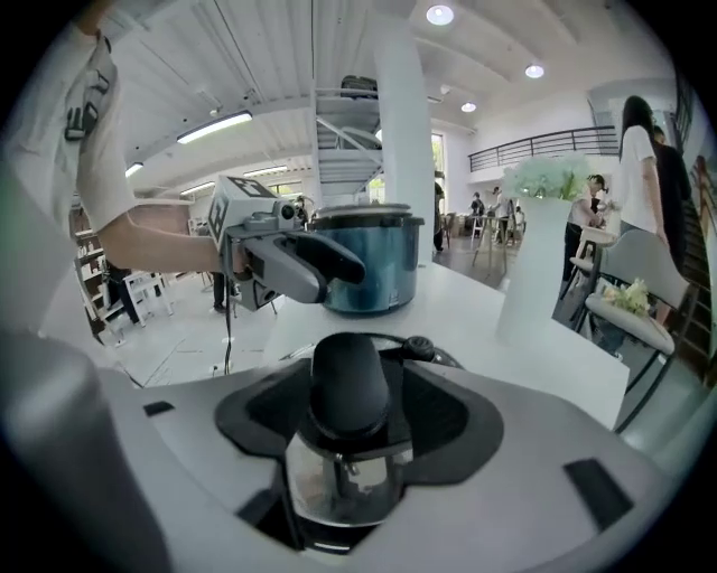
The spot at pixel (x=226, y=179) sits 5.8 inches from the camera.
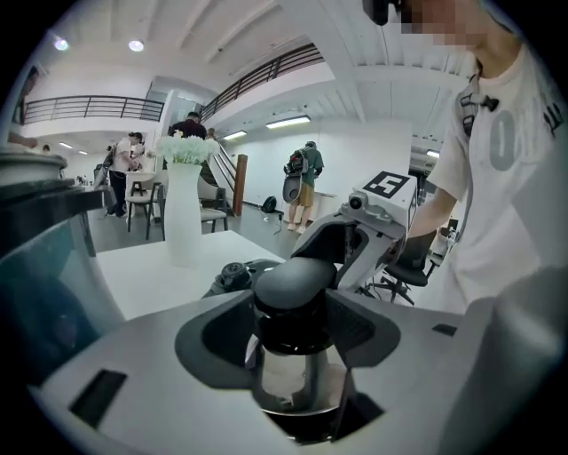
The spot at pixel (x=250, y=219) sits 105.9 inches from the camera.
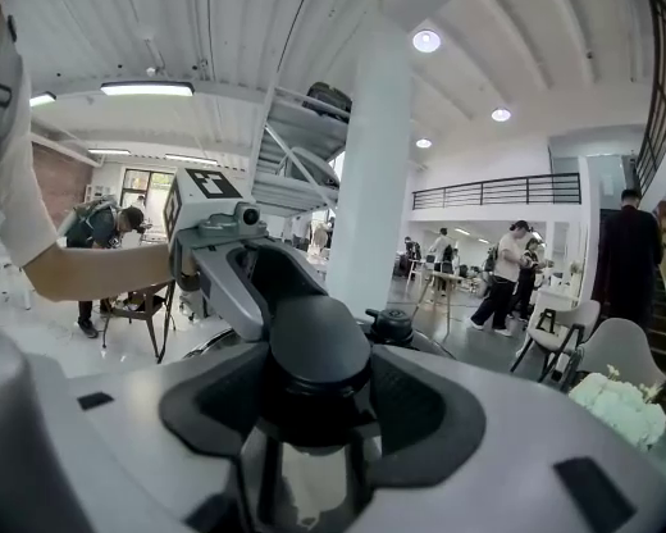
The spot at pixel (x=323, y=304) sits 5.7 inches from the camera.
